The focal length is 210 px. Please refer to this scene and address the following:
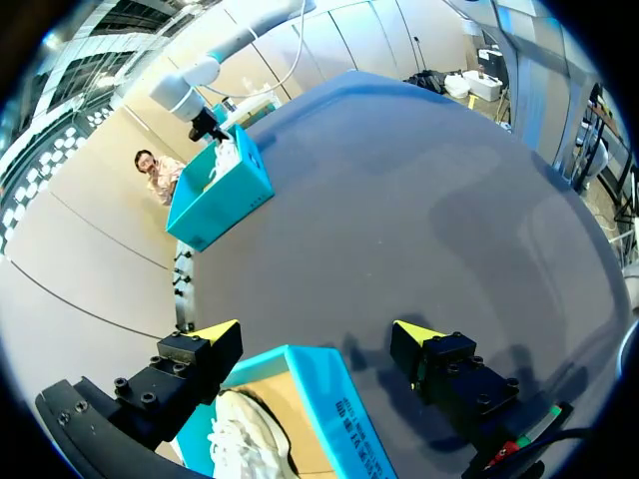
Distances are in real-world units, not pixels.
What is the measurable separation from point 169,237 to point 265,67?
220.0cm

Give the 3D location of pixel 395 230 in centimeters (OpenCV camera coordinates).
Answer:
(13.9, -2.6, 35.7)

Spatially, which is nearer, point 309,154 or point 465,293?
point 465,293

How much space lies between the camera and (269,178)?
0.599m

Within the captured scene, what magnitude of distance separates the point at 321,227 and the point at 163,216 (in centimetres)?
259.6

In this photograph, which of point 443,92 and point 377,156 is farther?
point 443,92

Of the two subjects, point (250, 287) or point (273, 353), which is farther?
point (250, 287)

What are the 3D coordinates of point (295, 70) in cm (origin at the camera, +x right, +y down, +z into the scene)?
(-23.4, -182.0, 164.0)

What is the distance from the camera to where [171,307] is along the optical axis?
5.248 ft

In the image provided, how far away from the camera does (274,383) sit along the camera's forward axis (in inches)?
12.15

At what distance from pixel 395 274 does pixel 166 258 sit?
2371mm

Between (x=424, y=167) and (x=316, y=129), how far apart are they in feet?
1.327

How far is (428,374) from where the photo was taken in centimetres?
6.1

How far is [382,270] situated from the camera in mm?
334

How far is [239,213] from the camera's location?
1.781 ft

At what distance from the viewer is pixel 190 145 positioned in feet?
6.999

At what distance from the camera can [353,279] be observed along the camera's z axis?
1.144 feet
